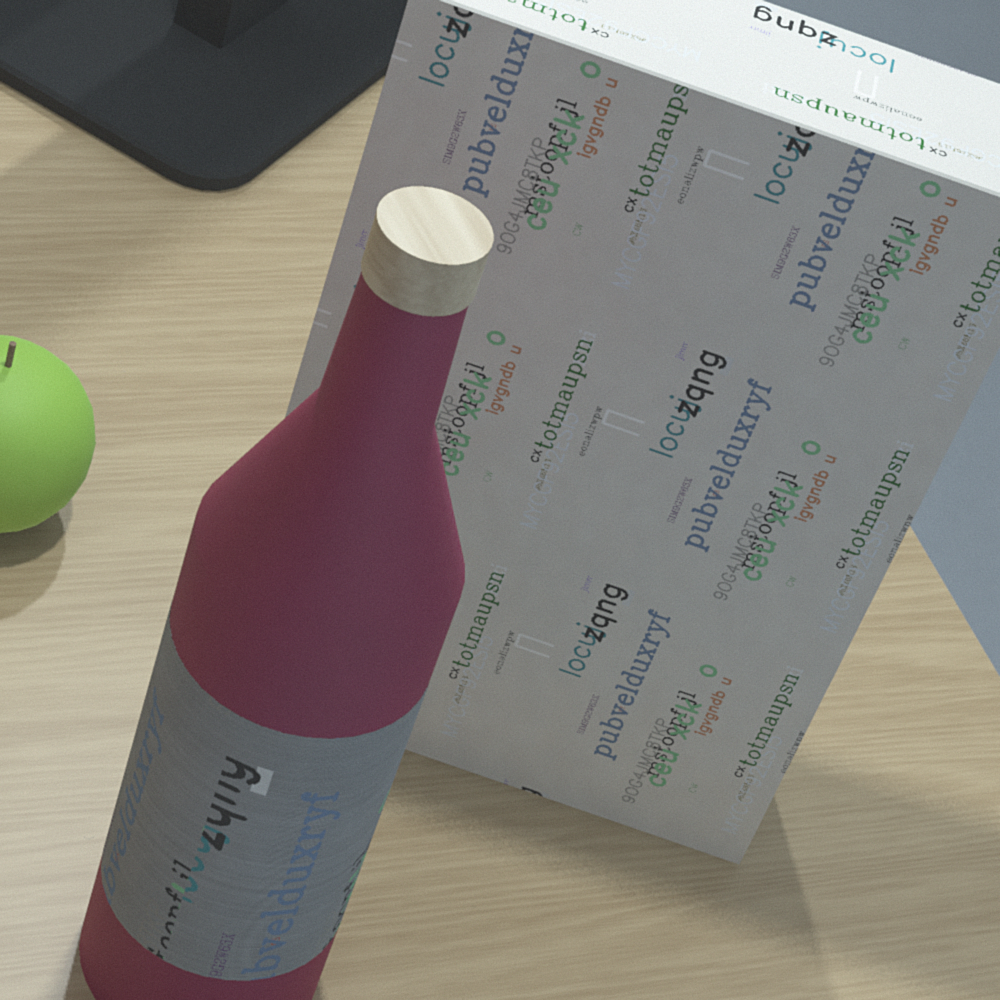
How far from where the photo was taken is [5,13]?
1250mm

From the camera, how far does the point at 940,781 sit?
108.1cm

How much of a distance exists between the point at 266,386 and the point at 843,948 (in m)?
0.313

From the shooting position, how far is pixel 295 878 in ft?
2.797

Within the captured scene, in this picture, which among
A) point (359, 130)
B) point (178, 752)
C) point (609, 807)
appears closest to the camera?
point (178, 752)

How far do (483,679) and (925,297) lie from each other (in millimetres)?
220

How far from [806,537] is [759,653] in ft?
0.173

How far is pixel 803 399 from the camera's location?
0.892m

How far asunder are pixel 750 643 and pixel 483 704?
0.099 metres

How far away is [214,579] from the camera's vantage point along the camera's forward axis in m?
0.790

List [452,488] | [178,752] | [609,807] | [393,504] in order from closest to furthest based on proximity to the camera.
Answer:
[393,504]
[178,752]
[452,488]
[609,807]

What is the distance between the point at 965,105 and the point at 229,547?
0.254m

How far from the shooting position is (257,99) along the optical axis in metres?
1.254

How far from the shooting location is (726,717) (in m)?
0.981

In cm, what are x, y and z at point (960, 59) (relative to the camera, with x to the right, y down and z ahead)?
(45.4, -43.4, 292.3)

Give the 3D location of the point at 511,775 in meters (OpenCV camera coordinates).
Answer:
(0.004, 0.095, 1.018)

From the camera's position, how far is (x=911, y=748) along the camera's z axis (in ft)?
3.574

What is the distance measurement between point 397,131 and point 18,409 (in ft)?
0.688

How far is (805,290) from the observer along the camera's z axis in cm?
86.6

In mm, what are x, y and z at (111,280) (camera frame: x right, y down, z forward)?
(-152, -86, 1159)

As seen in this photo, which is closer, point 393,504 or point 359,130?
point 393,504

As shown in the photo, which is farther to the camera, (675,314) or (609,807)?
(609,807)
